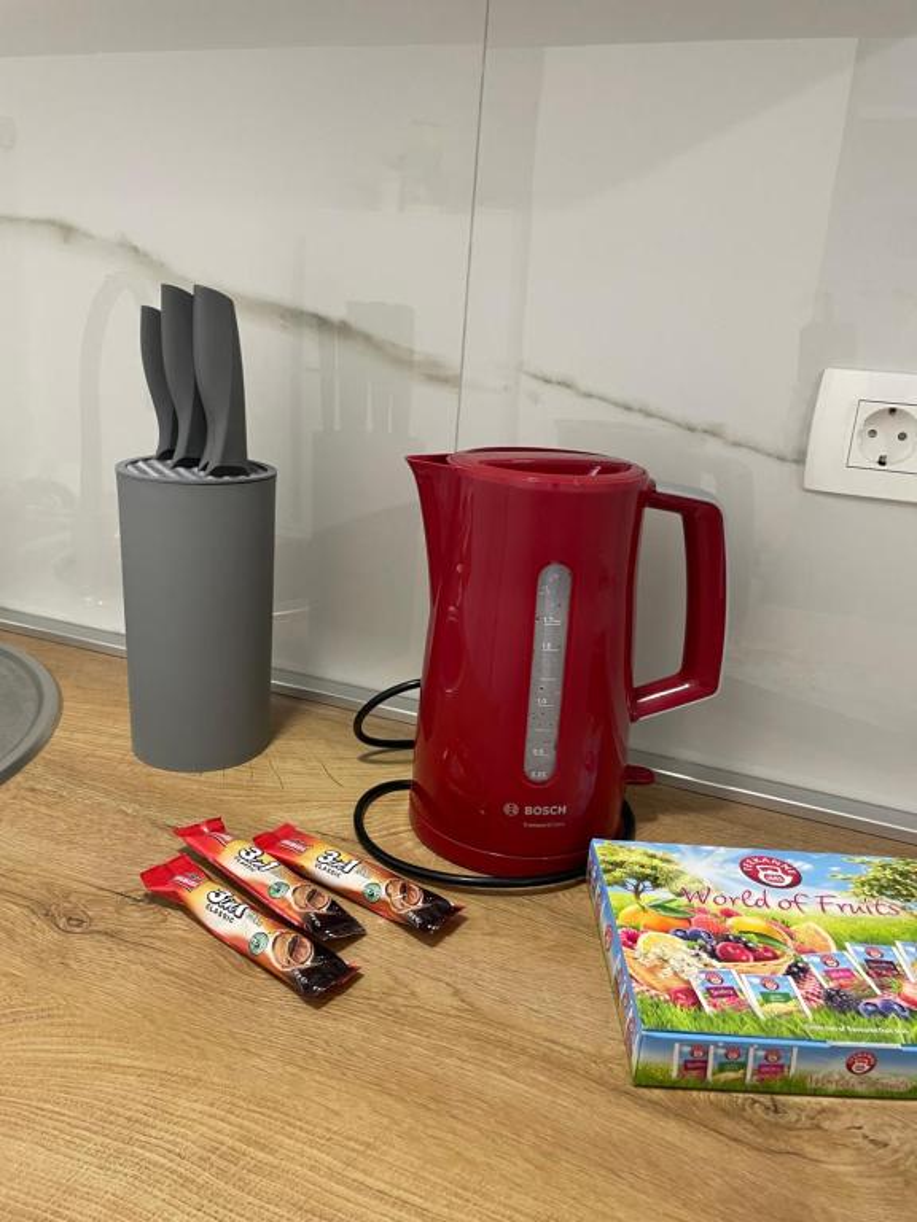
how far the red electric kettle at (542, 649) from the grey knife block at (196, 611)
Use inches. about 9.2 in
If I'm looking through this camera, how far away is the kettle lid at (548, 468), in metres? about 0.830 m
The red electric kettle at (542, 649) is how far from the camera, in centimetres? about 80.9 cm
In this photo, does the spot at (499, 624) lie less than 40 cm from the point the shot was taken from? no
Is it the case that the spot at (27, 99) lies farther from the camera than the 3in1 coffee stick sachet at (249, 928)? yes
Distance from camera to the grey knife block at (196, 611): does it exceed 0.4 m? yes
